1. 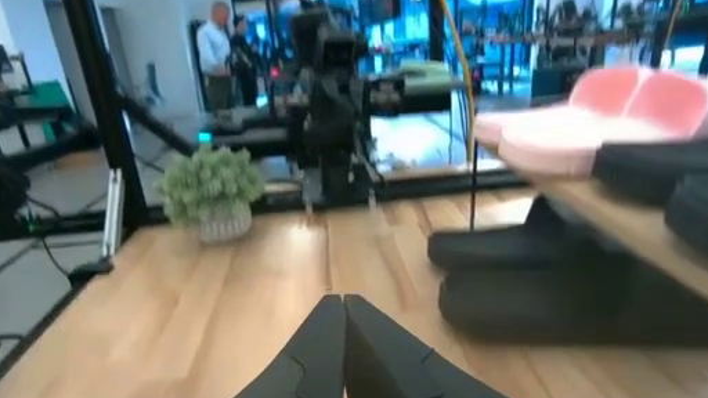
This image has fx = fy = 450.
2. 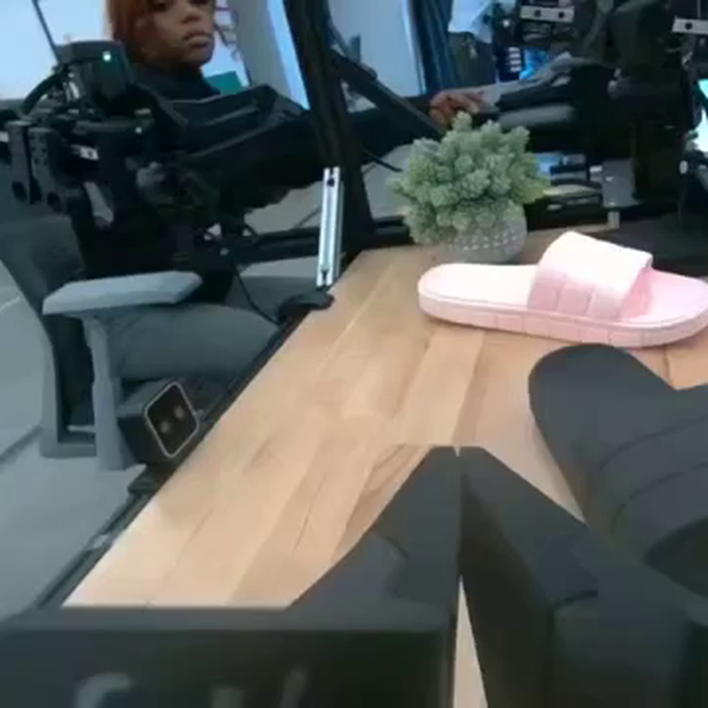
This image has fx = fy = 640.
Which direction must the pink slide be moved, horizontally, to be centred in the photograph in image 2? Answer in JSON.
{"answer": "left"}

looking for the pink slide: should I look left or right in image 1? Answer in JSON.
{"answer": "right"}

